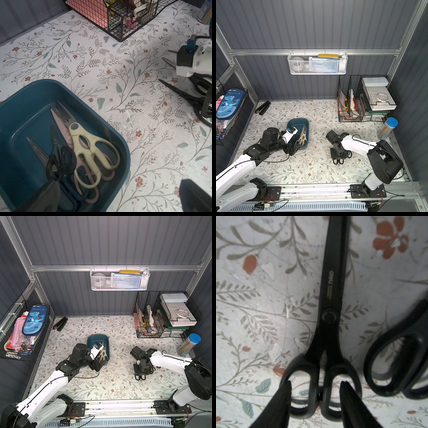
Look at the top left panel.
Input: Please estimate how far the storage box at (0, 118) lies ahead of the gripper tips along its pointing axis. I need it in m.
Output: 0.143 meters
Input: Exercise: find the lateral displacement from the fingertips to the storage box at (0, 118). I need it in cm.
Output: Left by 21.5 centimeters
